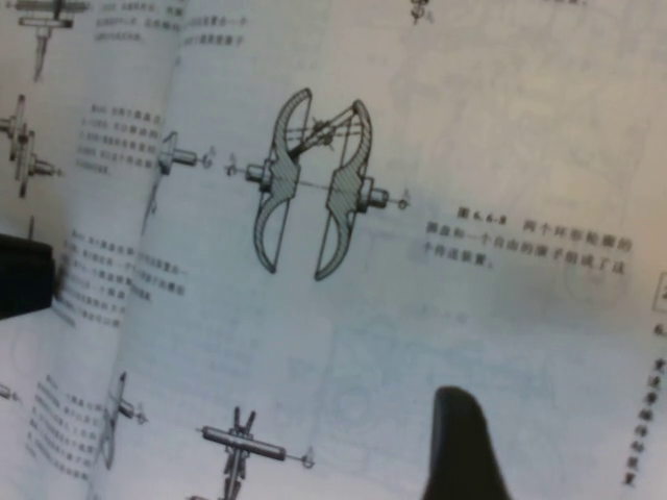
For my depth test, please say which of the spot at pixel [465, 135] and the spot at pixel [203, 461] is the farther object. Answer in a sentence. I think the spot at pixel [203, 461].
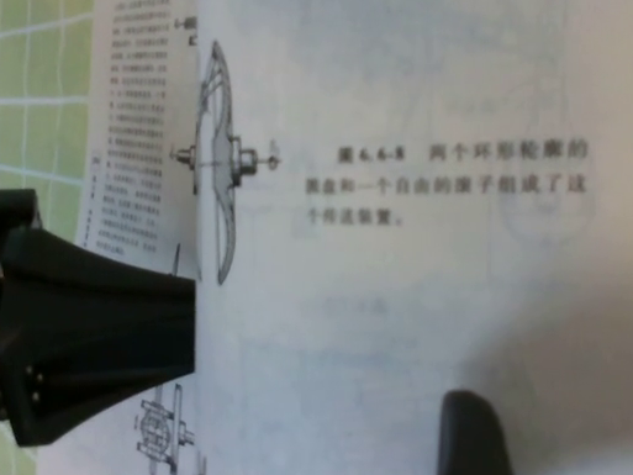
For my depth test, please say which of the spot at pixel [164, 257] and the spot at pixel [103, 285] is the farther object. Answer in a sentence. I think the spot at pixel [164, 257].
